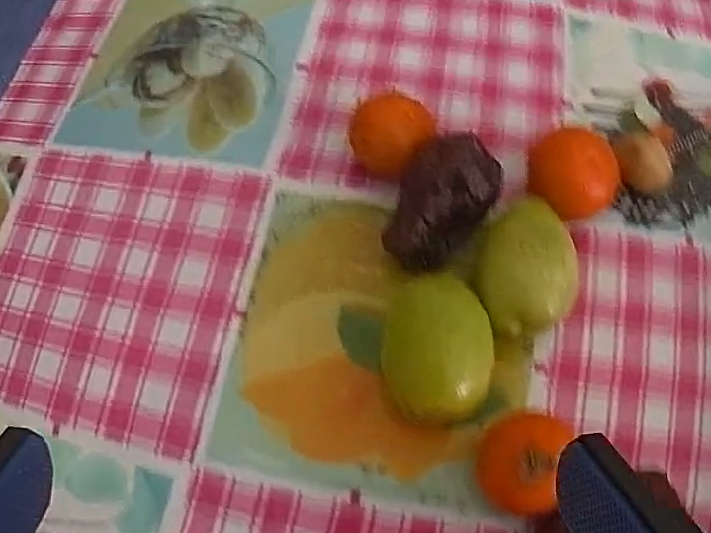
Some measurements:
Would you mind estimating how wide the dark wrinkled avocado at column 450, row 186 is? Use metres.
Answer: It's about 0.033 m across.
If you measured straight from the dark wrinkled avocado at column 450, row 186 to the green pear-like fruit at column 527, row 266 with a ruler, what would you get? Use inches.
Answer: Approximately 1.6 in.
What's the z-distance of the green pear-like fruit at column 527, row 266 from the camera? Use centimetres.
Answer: It's about 19.6 cm away.
